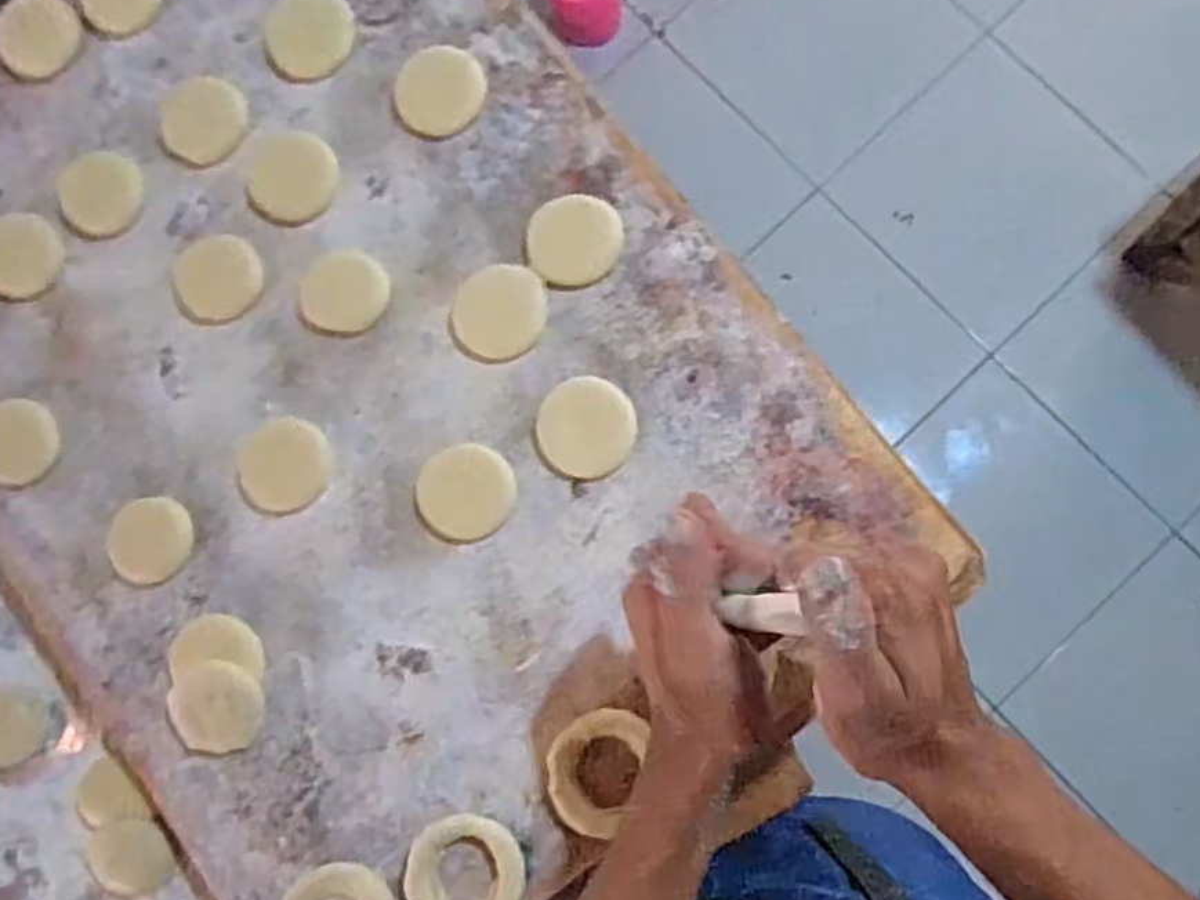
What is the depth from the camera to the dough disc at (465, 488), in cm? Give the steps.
Opposite edges: (413, 495), (516, 495)
True size parallel to the image plane ≈ 5.5 cm
Size in the image = 516 − 413 = 103 px
Focal length ≈ 880 px
Distance from the camera = focal length × true size ÷ size in the image = 880 × 5.5 ÷ 103 = 47.0 cm
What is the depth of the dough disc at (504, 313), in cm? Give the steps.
Opposite edges: (500, 263), (500, 363)
True size parallel to the image plane ≈ 5.4 cm
Size in the image = 363 − 263 = 100 px
Distance from the camera = focal length × true size ÷ size in the image = 880 × 5.4 ÷ 100 = 47.5 cm
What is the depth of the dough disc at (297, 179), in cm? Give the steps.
Opposite edges: (243, 178), (339, 178)
True size parallel to the image plane ≈ 5.4 cm
Size in the image = 339 − 243 = 96 px
Distance from the camera = focal length × true size ÷ size in the image = 880 × 5.4 ÷ 96 = 49.5 cm
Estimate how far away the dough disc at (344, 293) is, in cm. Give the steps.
Opposite edges: (298, 292), (391, 292)
True size parallel to the image plane ≈ 5.2 cm
Size in the image = 391 − 298 = 93 px
Distance from the camera = focal length × true size ÷ size in the image = 880 × 5.2 ÷ 93 = 49.2 cm
